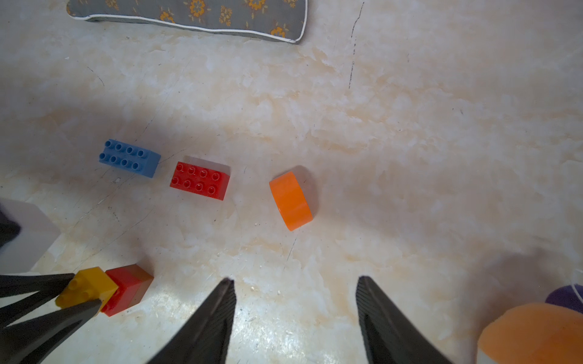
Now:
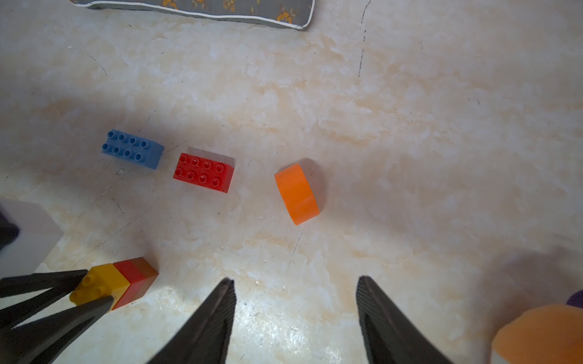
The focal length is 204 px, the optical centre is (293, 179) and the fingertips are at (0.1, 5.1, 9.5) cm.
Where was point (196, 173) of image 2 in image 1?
[192, 182]
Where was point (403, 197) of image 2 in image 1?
[392, 203]
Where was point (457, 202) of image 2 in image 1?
[443, 207]
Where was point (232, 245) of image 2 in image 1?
[227, 252]
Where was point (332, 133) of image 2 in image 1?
[324, 142]
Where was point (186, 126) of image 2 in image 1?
[183, 135]
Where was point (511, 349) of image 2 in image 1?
[494, 347]
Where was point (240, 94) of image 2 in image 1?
[236, 104]
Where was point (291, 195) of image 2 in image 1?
[285, 201]
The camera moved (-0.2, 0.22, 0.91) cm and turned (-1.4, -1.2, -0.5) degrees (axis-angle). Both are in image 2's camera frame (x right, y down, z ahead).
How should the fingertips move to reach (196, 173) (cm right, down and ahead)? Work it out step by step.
Same point in image 1: (192, 182)
Lens distortion: small
Corrected for the turn = (192, 182) rotated by (1.4, 1.2, 0.5) degrees = (197, 176)
Shift in y = 176 - 173 = 3 px, too small to triangulate
Depth by eye ≈ 25.1 cm
Right of the camera = (x - centre x) × depth / focal length = (196 - 293) × 25.1 / 204 = -11.9 cm
Down from the camera = (y - centre y) × depth / focal length = (173 - 179) × 25.1 / 204 = -0.7 cm
Offset = (right, down, depth) - fingertips = (-11.9, -0.7, 25.1) - (0.1, 5.1, 9.5) = (-12.0, -5.8, 15.6) cm
Would closing now pinch that exact spot? no
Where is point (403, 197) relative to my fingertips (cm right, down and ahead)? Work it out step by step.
Same point in image 1: (392, 203)
Lens distortion: small
Corrected for the turn = (392, 203) rotated by (1.4, 1.2, 0.5) degrees = (397, 199)
Shift in x = 397 - 403 = -6 px, too small to triangulate
Depth by eye ≈ 24.9 cm
Right of the camera = (x - centre x) × depth / focal length = (403 - 293) × 24.9 / 204 = 13.4 cm
Down from the camera = (y - centre y) × depth / focal length = (197 - 179) × 24.9 / 204 = 2.2 cm
Offset = (right, down, depth) - fingertips = (13.4, 2.2, 24.9) - (0.1, 5.1, 9.5) = (13.3, -2.9, 15.4) cm
Would closing now pinch that exact spot? no
